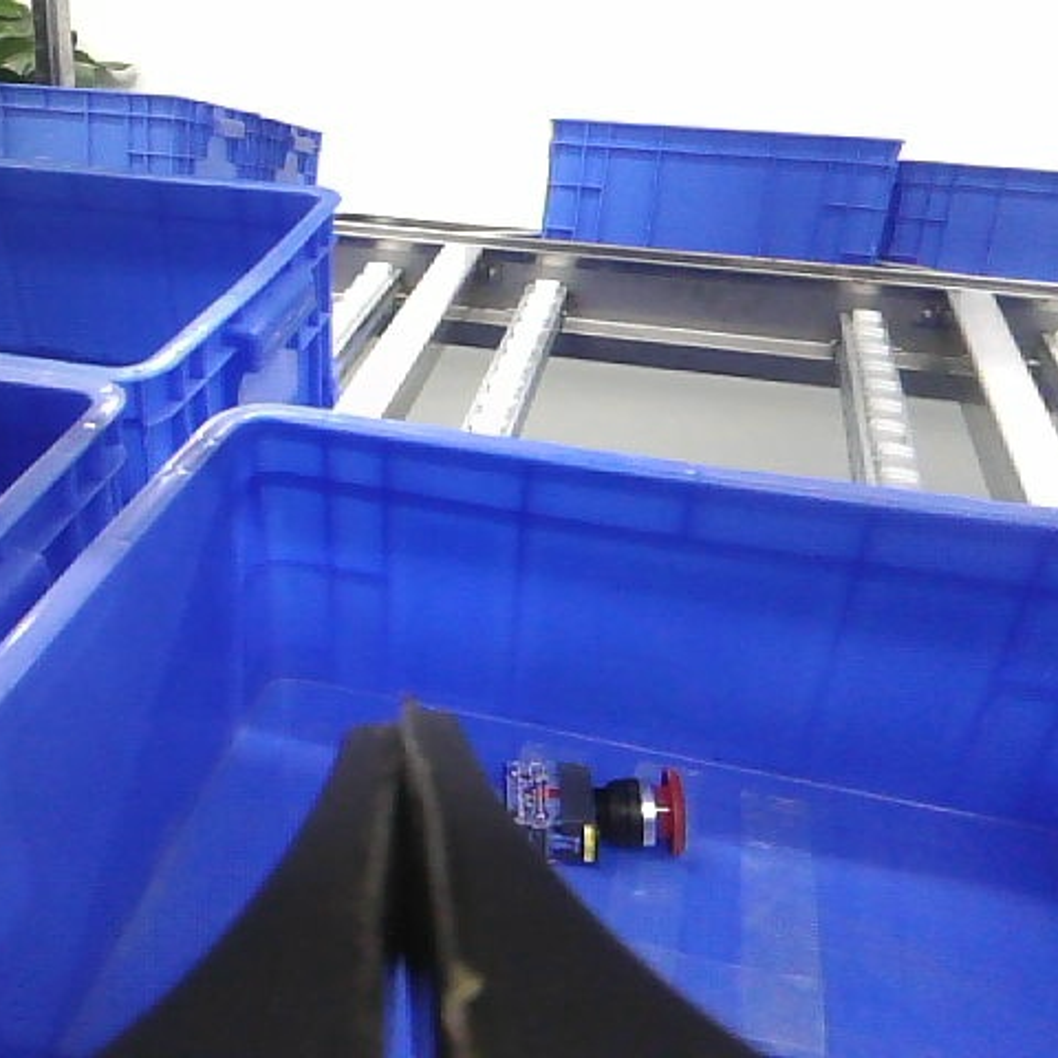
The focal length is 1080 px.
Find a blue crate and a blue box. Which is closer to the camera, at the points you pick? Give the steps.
Blue crate: pixel (635, 186), depth ≈ 143.3 cm
Blue box: pixel (184, 287), depth ≈ 84.5 cm
Comparison: 84.5 < 143.3
Closer: blue box
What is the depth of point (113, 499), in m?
0.518
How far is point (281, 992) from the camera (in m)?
0.068
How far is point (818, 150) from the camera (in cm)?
136.1
